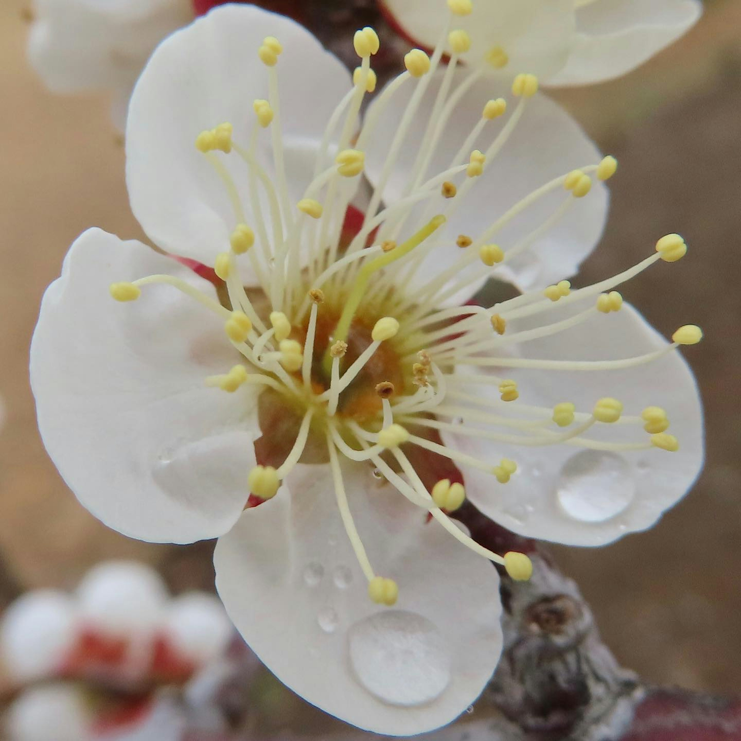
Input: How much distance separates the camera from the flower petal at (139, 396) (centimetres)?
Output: 4.1 centimetres
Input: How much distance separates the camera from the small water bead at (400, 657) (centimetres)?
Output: 4.1 centimetres
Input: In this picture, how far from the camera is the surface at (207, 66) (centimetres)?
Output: 4.4 centimetres
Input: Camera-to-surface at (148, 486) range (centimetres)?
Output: 4.0 centimetres
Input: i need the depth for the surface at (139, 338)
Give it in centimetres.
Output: 4.1 centimetres
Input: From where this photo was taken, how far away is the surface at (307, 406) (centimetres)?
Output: 4.6 centimetres
